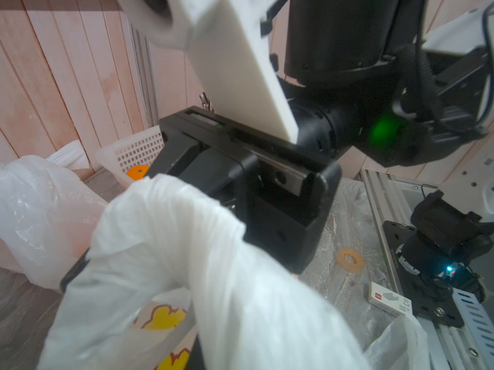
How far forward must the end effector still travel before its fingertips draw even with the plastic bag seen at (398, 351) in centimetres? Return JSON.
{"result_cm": 10}
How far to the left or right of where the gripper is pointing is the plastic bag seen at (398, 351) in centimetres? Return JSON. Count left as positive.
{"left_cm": -24}
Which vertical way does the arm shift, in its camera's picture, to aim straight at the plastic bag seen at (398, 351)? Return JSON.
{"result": "down"}
